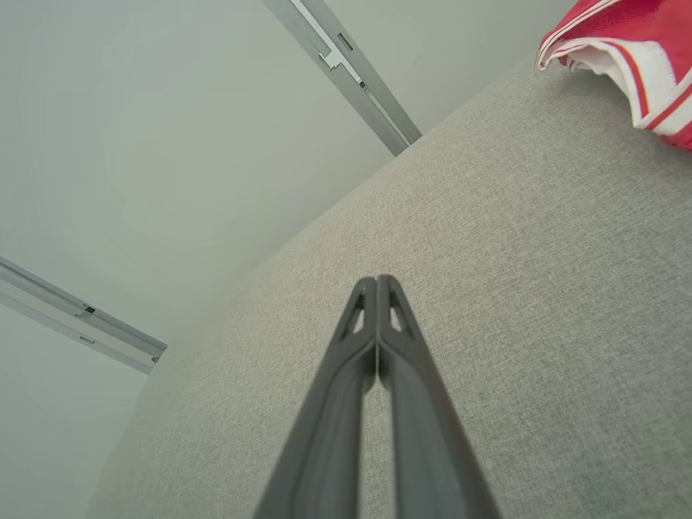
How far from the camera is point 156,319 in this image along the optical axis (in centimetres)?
109.6

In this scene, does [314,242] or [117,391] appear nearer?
[314,242]

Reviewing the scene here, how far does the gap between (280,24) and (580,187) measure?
62.0cm

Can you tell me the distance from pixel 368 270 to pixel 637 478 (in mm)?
227

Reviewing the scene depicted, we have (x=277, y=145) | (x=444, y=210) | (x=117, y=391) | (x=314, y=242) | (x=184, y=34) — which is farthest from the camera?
(x=117, y=391)

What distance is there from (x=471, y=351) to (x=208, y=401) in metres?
0.314

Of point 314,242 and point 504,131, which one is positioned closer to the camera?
point 504,131

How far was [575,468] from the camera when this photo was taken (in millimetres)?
146

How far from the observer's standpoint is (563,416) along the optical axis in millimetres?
158

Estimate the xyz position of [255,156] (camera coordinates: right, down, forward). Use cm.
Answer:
(-19.5, -22.5, 78.2)

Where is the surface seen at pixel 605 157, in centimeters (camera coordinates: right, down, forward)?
(16.6, -6.5, 21.5)

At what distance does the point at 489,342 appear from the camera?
0.200 metres

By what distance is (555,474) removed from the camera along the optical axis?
0.150 meters

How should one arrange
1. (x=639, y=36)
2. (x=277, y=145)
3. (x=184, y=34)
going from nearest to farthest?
(x=639, y=36) < (x=184, y=34) < (x=277, y=145)

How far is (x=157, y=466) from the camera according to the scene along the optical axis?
0.401 m

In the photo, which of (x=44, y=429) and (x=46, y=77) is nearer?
(x=46, y=77)

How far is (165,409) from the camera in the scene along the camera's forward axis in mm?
484

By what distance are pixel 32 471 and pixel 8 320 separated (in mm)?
358

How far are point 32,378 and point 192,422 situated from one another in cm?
73.3

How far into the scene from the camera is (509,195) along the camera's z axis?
0.832ft

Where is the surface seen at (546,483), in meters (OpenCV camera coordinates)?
(0.089, 0.100, 0.151)

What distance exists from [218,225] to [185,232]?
88 mm

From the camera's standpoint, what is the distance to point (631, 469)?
0.437 ft
